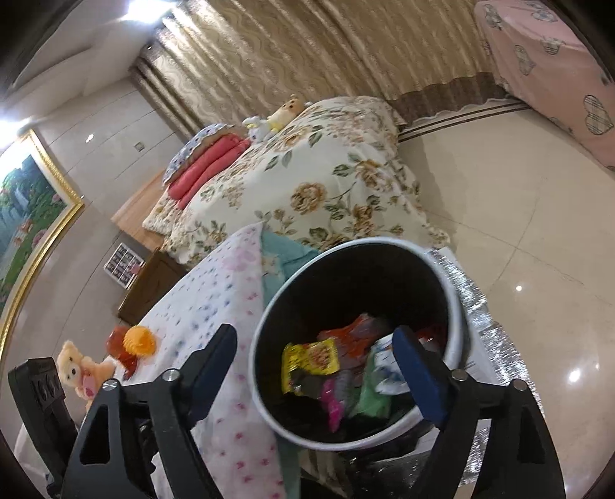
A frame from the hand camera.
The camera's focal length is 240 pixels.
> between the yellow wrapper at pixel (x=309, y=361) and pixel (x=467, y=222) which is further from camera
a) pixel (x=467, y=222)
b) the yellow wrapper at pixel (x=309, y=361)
a)
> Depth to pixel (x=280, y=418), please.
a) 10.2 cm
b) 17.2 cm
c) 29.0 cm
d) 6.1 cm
b)
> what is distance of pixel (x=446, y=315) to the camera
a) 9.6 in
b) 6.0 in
b)
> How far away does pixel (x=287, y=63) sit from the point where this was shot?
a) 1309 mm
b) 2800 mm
a)
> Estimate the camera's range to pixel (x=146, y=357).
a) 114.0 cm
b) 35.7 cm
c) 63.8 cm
b)
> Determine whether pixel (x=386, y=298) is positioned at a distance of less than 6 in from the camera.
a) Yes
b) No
b)
